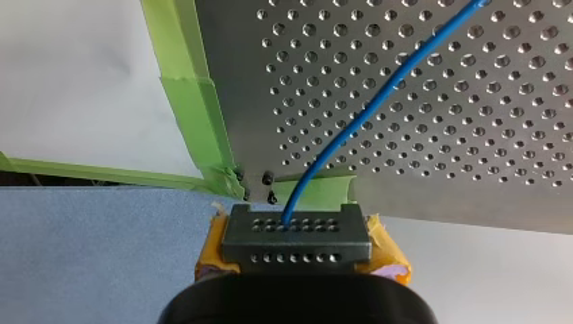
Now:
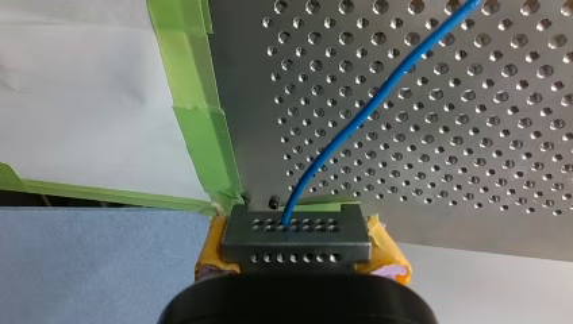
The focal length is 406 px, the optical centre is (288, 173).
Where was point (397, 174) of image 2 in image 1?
[394, 147]
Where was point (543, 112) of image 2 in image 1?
[546, 77]
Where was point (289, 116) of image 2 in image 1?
[282, 86]
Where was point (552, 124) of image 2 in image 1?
[554, 91]
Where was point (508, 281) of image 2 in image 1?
[506, 255]
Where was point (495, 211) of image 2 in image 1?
[494, 183]
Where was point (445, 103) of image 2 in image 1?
[444, 69]
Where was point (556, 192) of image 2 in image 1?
[556, 162]
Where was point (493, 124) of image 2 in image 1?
[494, 91]
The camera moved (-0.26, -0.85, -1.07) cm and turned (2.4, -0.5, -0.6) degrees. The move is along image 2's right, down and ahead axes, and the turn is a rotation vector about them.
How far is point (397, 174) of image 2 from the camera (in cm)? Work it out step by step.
Match in image 1: (394, 147)
Lens distortion: small
Corrected for the turn = (394, 147) rotated by (-2.4, 0.5, 0.6) degrees = (398, 165)
Disparity in y = 165 − 174 = -9 px, too small to triangulate
Estimated depth ≈ 35.4 cm
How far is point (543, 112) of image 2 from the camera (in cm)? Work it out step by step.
Match in image 1: (546, 77)
Lens distortion: small
Corrected for the turn = (546, 77) rotated by (-2.4, 0.5, 0.6) degrees = (550, 97)
Disparity in y = 97 − 112 = -15 px
Pixels from centre = 97 − 173 = -76 px
Depth = (focal length × move down − pixels from centre × move ahead) / disparity = (406 × (-0.85) − (-76) × (-1.07)) / (-15) = (-345.1 − 81.32) / (-15) = -426.42 / (-15) = 28.4 cm
